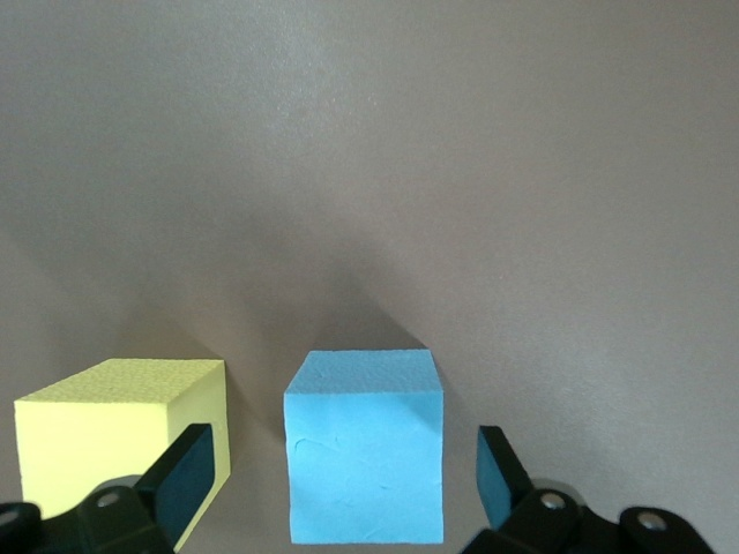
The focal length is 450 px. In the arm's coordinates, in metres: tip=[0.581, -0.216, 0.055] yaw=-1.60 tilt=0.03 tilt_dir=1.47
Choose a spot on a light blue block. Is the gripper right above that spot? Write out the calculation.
Light blue block: at (365, 456)
Where the gripper would land: (345, 448)
Error right in the picture ~ 0.007 m
Error up in the picture ~ -0.003 m
Picture right, in the arm's axes = (cos(yaw), sin(yaw)) = (cos(-1.60), sin(-1.60)) = (-0.029, -1.000)
Picture up, in the arm's axes = (-sin(yaw), cos(yaw)) = (1.000, -0.029)
Move = error right * picture right + error up * picture up = 0.007 * (-0.029, -1.000) + (-0.003) * (1.000, -0.029) = (-0.003, -0.007) m
Goal = tip + move = (0.581, -0.216) + (-0.003, -0.007) = (0.578, -0.223) m
Distance to move = sqrt((-0.003)**2 + (-0.007)**2) = 0.008 m
Lined up (within 0.02 m)? 0.008 < 0.02, so yes
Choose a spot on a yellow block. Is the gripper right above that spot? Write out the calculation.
Yellow block: at (104, 432)
Where the gripper would land: (345, 448)
Error right in the picture ~ -0.091 m
Error up in the picture ~ 0.007 m
Picture right, in the arm's axes = (cos(yaw), sin(yaw)) = (cos(-1.60), sin(-1.60)) = (-0.029, -1.000)
Picture up, in the arm's axes = (-sin(yaw), cos(yaw)) = (1.000, -0.029)
Move = error right * picture right + error up * picture up = -0.091 * (-0.029, -1.000) + 0.007 * (1.000, -0.029) = (0.010, 0.091) m
Goal = tip + move = (0.581, -0.216) + (0.010, 0.091) = (0.591, -0.125) m
Distance to move = sqrt(0.010**2 + 0.091**2) = 0.092 m
Lined up (within 0.02 m)? 0.092 >= 0.02, so no
